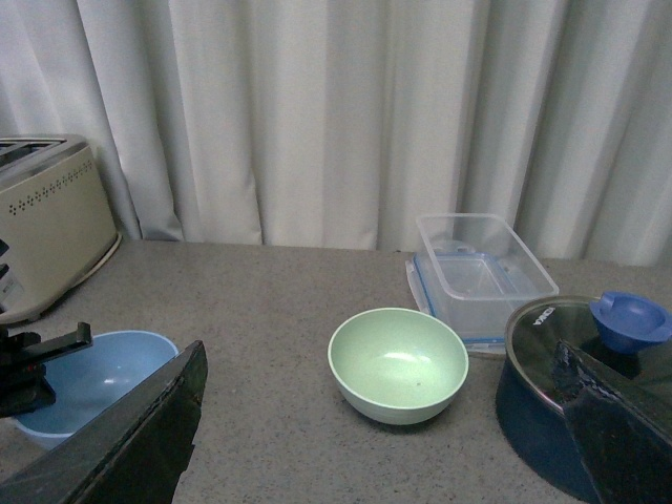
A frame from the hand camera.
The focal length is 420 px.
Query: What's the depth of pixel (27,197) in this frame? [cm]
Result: 50cm
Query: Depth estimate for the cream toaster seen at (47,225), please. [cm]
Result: 53cm
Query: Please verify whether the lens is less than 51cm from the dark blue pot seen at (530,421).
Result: Yes
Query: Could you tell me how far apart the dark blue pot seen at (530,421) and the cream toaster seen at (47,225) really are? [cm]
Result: 59cm
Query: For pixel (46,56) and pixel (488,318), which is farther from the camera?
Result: Pixel (46,56)
